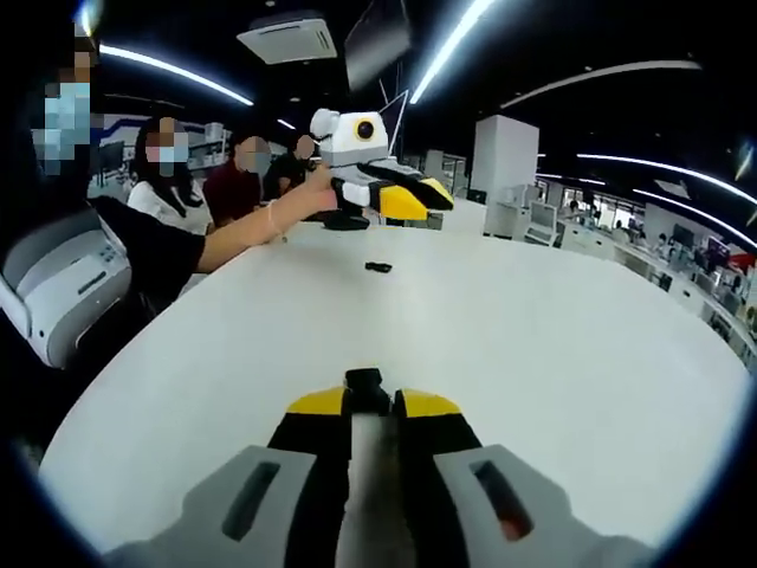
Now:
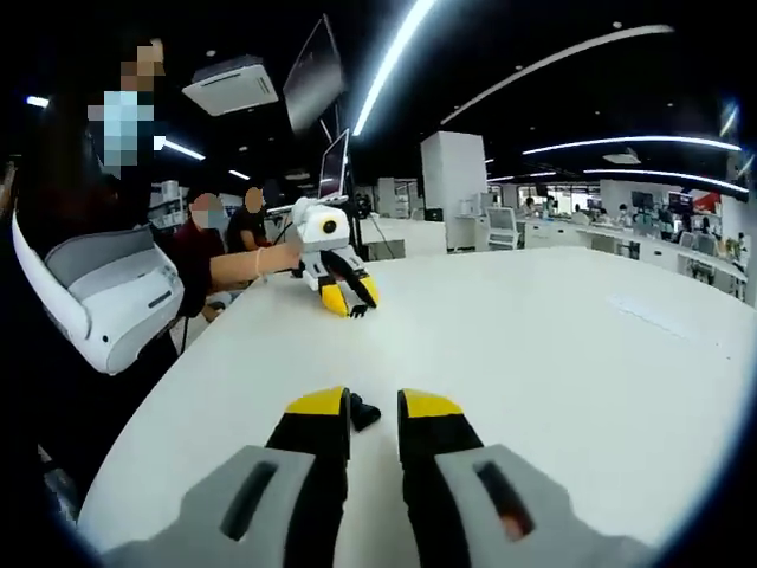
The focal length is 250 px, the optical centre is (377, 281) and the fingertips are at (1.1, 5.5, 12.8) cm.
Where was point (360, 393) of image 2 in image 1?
[376, 365]
